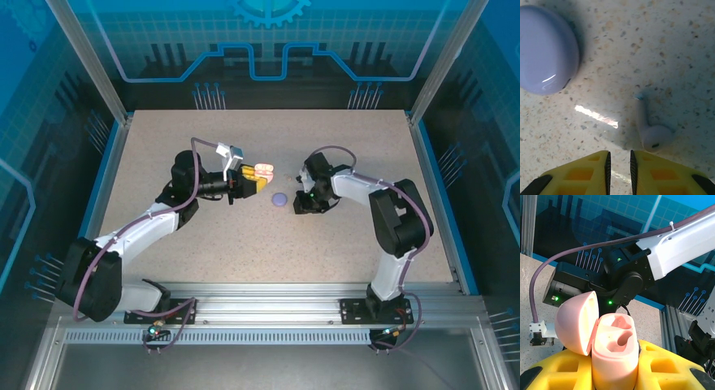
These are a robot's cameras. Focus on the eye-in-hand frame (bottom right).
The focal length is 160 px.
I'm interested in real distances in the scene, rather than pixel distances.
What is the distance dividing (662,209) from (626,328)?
63.8 centimetres

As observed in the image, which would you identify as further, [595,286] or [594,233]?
[594,233]

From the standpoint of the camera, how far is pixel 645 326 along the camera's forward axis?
572mm

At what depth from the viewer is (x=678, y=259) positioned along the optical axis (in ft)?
0.808

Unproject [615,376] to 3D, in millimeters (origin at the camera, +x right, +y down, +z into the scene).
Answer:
(-1, 33, 61)

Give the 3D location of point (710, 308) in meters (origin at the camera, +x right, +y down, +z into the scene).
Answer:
(0.222, 0.038, 0.381)

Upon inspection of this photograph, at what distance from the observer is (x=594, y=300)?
0.300 feet

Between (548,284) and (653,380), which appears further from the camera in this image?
(548,284)

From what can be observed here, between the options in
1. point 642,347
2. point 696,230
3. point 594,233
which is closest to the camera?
point 642,347

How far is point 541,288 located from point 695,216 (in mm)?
505

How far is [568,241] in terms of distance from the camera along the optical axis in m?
0.724

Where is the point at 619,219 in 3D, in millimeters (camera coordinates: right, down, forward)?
(9, -298, 645)

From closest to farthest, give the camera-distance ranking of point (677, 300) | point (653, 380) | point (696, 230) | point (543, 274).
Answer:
point (653, 380) < point (696, 230) < point (543, 274) < point (677, 300)

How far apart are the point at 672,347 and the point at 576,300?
1.747 feet

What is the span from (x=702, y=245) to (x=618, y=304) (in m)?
0.158

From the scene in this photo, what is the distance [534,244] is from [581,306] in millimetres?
830

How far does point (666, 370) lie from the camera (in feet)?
0.227

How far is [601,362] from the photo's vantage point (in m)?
0.061

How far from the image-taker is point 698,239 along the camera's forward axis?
9.32 inches

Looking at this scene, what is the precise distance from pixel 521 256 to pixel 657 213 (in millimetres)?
606

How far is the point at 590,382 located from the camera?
0.059 m

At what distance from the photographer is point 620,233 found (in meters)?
0.668

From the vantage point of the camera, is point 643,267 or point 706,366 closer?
point 643,267
